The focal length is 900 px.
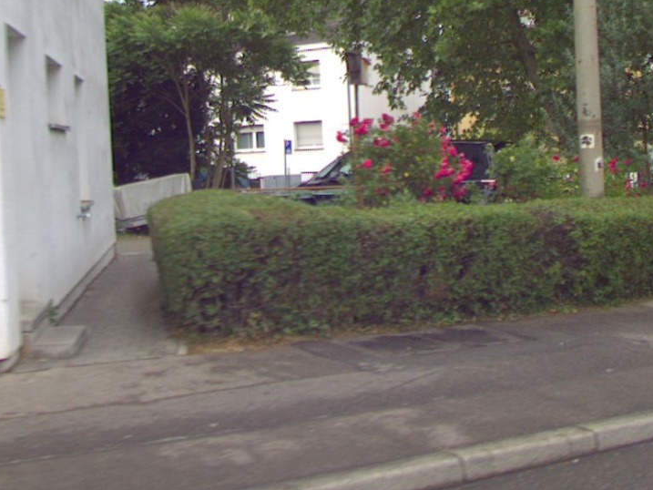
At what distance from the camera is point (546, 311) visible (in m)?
9.16

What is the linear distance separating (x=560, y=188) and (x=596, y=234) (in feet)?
7.82

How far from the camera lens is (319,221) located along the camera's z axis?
748 centimetres

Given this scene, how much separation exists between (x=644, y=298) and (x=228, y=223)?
5.17 m

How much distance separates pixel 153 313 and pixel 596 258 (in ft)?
14.6

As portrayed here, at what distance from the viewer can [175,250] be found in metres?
7.20

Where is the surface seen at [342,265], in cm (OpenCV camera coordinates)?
(12, 16, 766)

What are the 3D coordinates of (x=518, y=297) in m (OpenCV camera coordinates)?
(1.84, 0.48, 9.11)

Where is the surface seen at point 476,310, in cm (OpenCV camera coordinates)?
(140, 58, 882)

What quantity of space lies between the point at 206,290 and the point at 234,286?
1.11 feet

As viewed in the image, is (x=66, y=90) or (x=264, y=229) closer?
(x=264, y=229)

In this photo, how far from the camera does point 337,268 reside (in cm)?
762

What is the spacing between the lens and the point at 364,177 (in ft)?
31.7

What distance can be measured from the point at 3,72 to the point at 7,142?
0.57 m

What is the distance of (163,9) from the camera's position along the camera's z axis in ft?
88.4

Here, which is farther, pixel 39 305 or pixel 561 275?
pixel 561 275

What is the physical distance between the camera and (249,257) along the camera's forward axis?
284 inches

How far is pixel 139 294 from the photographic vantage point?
10324 mm

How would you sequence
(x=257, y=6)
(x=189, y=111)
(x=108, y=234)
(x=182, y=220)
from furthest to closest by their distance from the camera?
(x=189, y=111) → (x=257, y=6) → (x=108, y=234) → (x=182, y=220)

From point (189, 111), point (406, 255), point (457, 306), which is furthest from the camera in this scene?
point (189, 111)

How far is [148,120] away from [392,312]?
72.9 ft

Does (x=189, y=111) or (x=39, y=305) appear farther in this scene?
(x=189, y=111)

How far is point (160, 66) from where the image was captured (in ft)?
96.7
